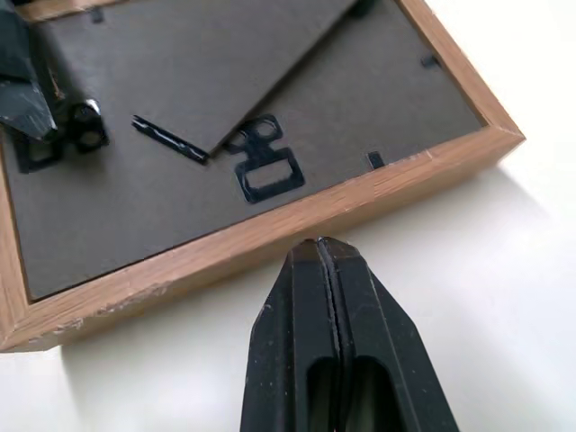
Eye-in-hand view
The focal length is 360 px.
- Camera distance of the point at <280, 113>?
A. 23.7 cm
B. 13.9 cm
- B. 13.9 cm
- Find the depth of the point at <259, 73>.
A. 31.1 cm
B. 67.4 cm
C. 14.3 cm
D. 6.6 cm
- C. 14.3 cm
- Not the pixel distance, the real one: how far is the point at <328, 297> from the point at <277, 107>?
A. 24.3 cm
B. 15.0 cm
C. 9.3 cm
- C. 9.3 cm
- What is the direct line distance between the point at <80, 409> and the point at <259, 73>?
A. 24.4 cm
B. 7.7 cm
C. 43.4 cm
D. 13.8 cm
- D. 13.8 cm
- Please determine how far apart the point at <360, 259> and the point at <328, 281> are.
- 0.9 cm
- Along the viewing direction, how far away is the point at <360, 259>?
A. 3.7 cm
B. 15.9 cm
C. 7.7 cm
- C. 7.7 cm
